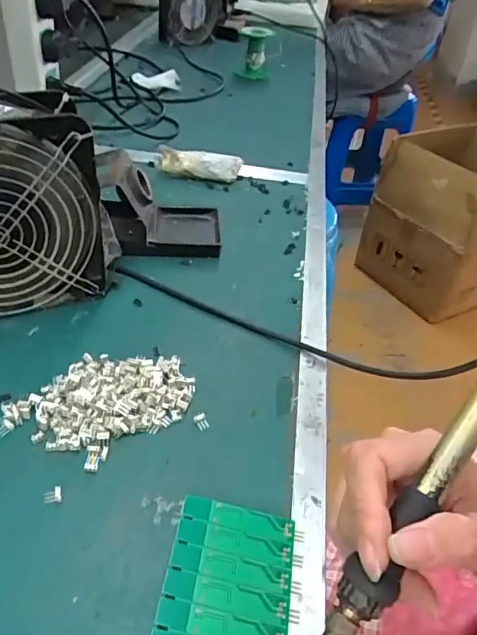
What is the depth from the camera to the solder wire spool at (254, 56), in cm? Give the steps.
Opposite edges: (257, 26), (251, 79)
Actual span parallel to the image plane ~ 9.7 cm
Apparent span = sqrt((257 - 251)**2 + (79 - 26)**2) = 53 px
Focal length ~ 510 px
Depth = focal length * actual span / apparent span = 510 * 9.7 / 53 = 93.3 cm
